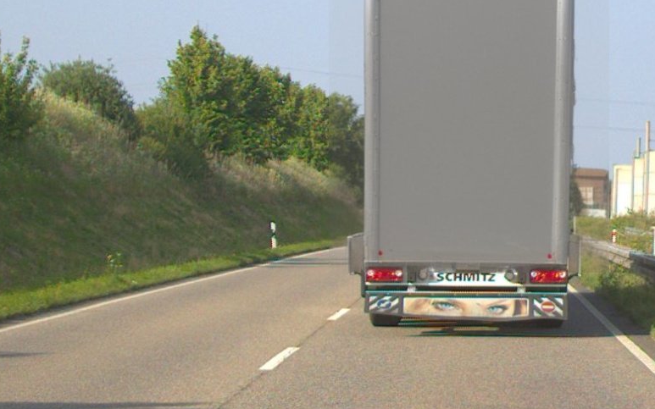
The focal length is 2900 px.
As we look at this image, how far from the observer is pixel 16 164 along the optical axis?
225ft

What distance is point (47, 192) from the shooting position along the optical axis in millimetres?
70991

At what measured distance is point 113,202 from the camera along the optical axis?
80.2 m

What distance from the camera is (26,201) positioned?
64.7 m

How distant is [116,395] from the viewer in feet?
75.5

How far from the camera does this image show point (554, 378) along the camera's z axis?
2567cm

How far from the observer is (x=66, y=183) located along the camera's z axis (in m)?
75.3

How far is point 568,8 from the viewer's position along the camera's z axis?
32.3 m

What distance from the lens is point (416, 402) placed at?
2242 cm
